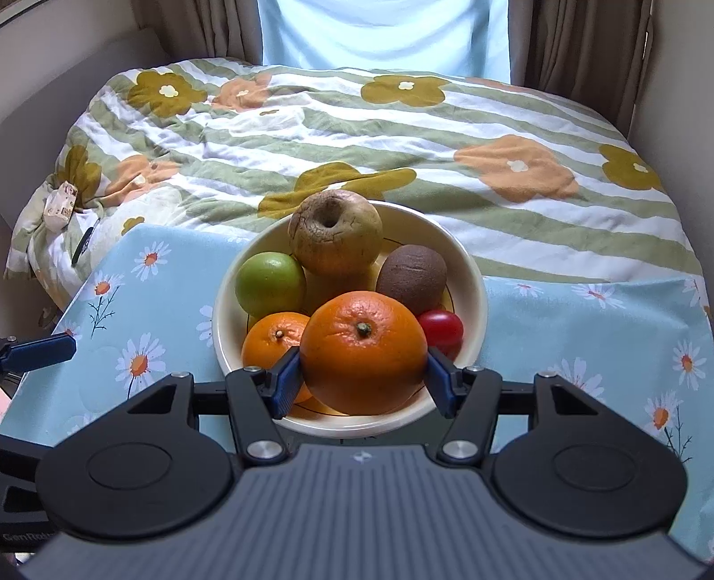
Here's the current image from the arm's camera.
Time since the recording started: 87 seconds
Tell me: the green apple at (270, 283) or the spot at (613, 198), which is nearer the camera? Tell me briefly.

The green apple at (270, 283), by the look of it.

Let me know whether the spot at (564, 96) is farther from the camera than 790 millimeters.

yes

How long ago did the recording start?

The recording started 87 seconds ago.

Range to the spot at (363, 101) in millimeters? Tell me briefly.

Roughly 884 millimeters.

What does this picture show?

A black gripper holds an orange fruit over a pale bowl of assorted fruit, with a blue daisy-print cloth beneath and a striped, flowered quilt behind.

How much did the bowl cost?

I can't tell the bowl's price from the photo.

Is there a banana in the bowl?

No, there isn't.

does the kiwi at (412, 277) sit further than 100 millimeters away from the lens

yes

